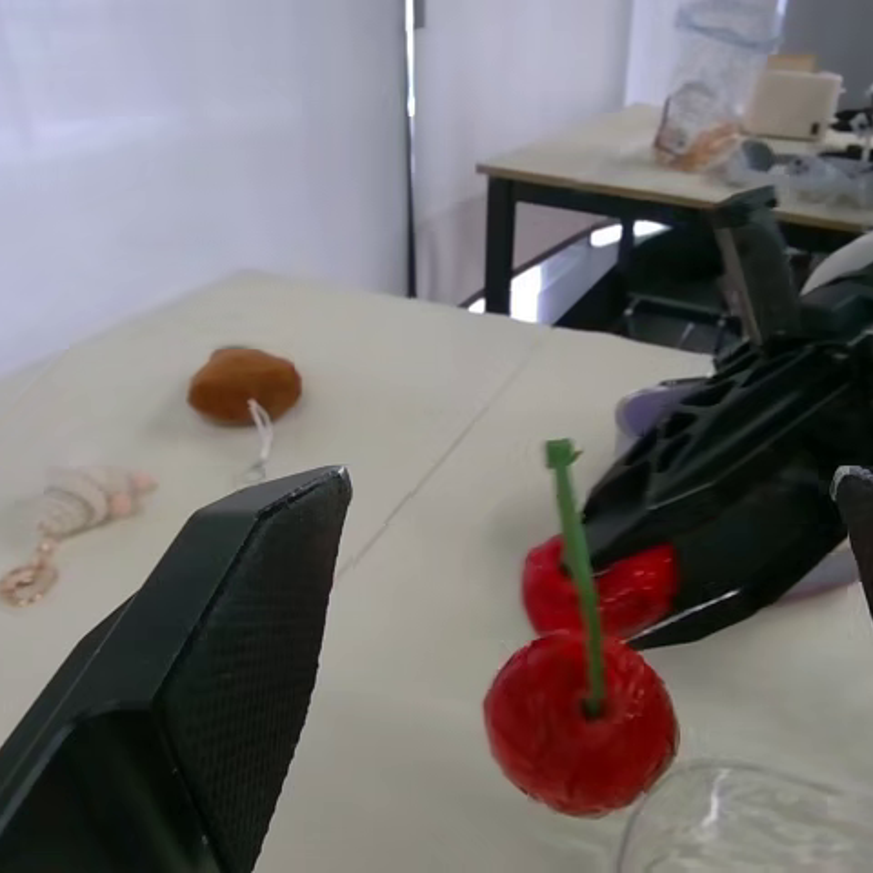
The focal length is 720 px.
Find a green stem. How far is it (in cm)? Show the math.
Position in the image: (573, 548)
Edge pixels: (560, 439), (594, 715)
Size in pixels = sqrt((594 - 560)^2 + (715 - 439)^2) = 278 px
Actual size: about 4.0 cm
Depth = focal length * actual size / size in pixels = 720 * 4.0 / 278 = 10.4 cm
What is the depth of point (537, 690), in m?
0.10
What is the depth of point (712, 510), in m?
0.12
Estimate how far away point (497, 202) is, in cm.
138.5
